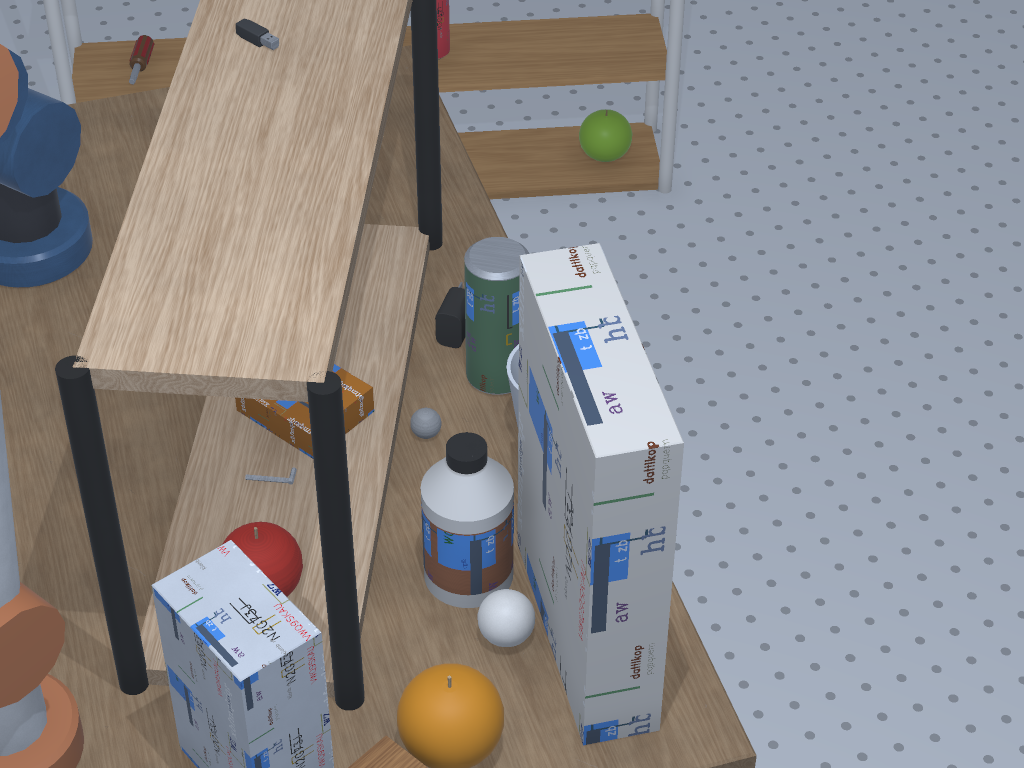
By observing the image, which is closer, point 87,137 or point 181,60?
point 181,60

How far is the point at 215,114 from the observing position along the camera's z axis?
149.8 cm

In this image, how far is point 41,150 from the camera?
1.765 meters

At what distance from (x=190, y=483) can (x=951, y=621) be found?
3.955 feet

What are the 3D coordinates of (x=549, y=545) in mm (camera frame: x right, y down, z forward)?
(27, 115, 1489)

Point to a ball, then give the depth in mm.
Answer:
(425, 423), 1691 mm

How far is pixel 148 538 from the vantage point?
5.343ft

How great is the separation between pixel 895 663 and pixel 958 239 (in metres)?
0.813

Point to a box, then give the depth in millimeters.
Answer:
[595, 490], 1304 millimeters

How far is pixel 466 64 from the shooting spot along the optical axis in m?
3.008

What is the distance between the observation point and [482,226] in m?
1.906

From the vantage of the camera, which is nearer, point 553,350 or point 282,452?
point 553,350

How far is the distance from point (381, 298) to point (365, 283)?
0.97 inches

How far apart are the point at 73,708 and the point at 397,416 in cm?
38.1

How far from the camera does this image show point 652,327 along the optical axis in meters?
2.918

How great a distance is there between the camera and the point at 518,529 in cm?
160.9

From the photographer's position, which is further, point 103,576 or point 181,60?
point 181,60

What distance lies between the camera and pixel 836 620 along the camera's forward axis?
2536mm

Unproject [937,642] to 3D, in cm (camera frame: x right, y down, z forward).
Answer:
(51.2, 31.1, 251.1)
